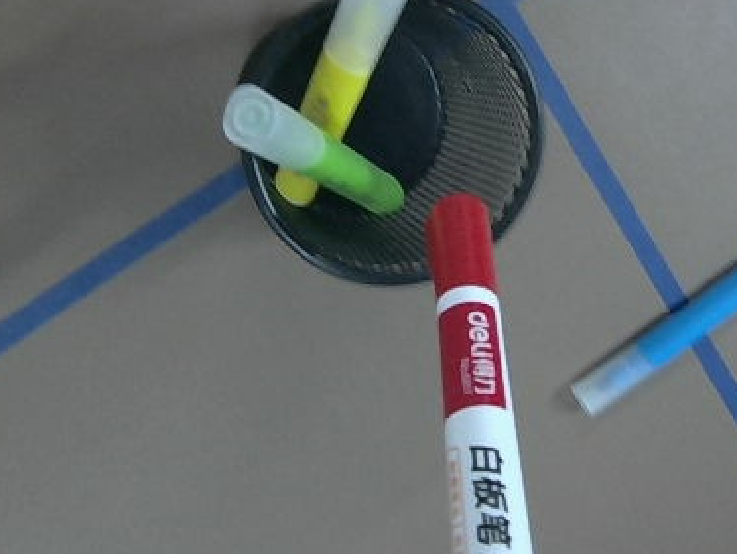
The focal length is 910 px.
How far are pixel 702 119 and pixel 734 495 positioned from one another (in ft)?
0.61

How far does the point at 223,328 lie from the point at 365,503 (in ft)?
0.33

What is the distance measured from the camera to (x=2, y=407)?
0.36 meters

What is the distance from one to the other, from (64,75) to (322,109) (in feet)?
0.36

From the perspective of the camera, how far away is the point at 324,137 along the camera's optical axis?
0.868ft

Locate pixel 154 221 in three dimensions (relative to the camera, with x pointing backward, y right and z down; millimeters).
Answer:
(-352, -80, -21)

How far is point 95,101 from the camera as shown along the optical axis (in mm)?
337

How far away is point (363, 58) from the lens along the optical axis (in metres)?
0.26

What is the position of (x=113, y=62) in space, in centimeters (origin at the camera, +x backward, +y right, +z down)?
(-33.5, -9.1, -7.7)

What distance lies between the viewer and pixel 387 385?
387 millimetres

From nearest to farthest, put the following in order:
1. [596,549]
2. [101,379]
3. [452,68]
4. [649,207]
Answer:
[452,68]
[101,379]
[649,207]
[596,549]

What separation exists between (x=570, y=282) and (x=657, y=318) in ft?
0.16

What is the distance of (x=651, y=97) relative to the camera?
1.241 feet

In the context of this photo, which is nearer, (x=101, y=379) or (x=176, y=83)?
(x=176, y=83)

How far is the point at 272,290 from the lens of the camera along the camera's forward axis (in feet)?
1.21

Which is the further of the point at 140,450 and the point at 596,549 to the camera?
the point at 596,549

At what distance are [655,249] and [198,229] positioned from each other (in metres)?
0.20

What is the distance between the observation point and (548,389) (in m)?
0.40

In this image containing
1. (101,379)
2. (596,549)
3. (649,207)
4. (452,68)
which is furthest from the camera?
(596,549)

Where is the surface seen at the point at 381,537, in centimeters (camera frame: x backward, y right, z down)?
(-40.4, 0.6, 11.3)

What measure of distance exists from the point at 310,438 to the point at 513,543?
0.23m

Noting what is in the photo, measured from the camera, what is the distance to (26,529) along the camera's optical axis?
0.37 meters

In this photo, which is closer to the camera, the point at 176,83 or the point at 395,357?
the point at 176,83
